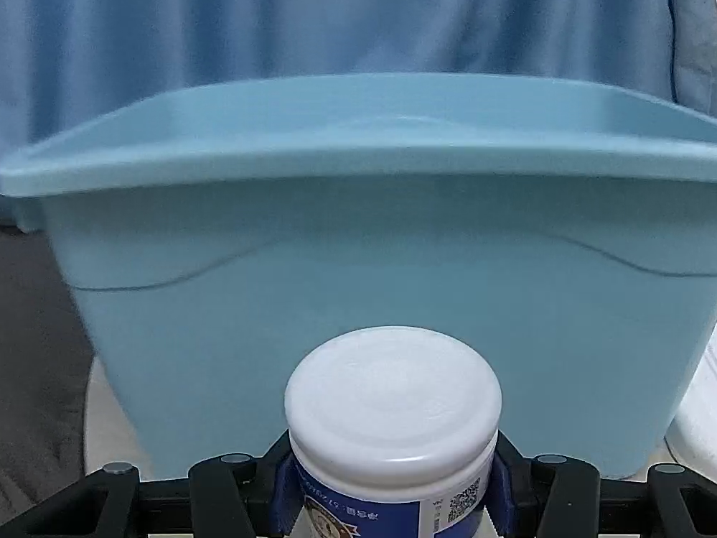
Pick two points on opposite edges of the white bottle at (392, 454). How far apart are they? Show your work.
True size ≈ 3.8 cm
Opposite edges: (293, 454), (493, 454)
Size in pixels = 493 - 293 = 200 px
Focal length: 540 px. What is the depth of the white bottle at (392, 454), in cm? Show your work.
Distance from the camera = focal length × true size / size in pixels = 540 × 3.8 / 200 = 10.3 cm
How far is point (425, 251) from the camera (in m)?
0.168
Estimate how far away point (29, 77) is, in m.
0.614
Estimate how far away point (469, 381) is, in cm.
10.6
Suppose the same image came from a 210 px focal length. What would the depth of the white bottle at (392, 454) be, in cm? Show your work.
Distance from the camera = focal length × true size / size in pixels = 210 × 3.8 / 200 = 4.0 cm
